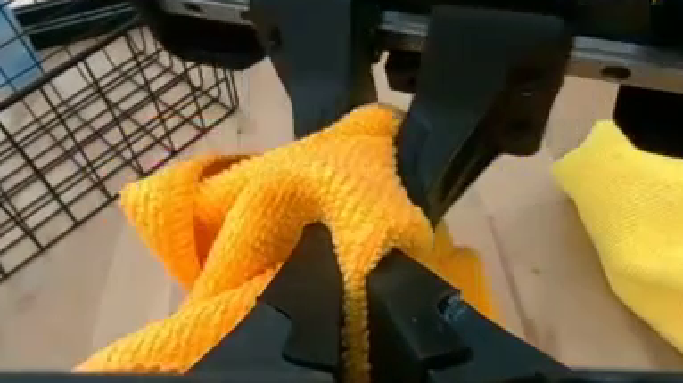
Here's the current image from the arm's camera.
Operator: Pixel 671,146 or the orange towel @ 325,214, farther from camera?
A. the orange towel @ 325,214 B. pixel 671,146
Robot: B.
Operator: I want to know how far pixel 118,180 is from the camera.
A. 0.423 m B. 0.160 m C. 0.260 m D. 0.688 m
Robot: A.
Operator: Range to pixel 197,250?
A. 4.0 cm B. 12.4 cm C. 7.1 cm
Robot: B.
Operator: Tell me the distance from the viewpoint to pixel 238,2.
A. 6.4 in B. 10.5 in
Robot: A.
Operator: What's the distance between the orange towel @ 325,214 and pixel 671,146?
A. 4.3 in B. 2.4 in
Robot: A.
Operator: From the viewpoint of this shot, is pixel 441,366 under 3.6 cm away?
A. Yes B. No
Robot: B.
